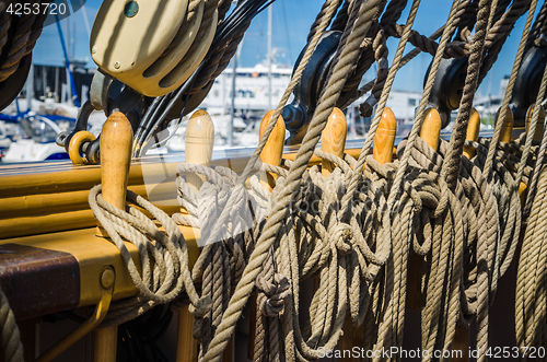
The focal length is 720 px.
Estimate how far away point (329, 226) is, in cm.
124.2
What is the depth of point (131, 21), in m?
1.09
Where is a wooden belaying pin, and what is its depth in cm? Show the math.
Pixel: (416, 259)
Opposite edges: (411, 307), (433, 108)
Span in the image = sqrt((433 - 411)^2 + (307 - 108)^2) = 200 px
True span ≈ 40.8 cm
Depth = focal length * true span / span in the image = 720 * 40.8 / 200 = 146.9 cm
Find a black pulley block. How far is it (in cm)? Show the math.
Pixel: (447, 86)
Opposite edges: (442, 126), (454, 59)
Span in the image = sqrt((454 - 442)^2 + (126 - 59)^2) = 68 px
True span ≈ 17.3 cm
Depth = focal length * true span / span in the image = 720 * 17.3 / 68 = 183.2 cm
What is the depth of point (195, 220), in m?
1.16
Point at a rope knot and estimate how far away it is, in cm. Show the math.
Pixel: (272, 294)
Opposite edges: (270, 316), (276, 273)
Span in the image = sqrt((276 - 270)^2 + (316 - 273)^2) = 43 px
True span ≈ 6.7 cm
Depth = focal length * true span / span in the image = 720 * 6.7 / 43 = 112.2 cm
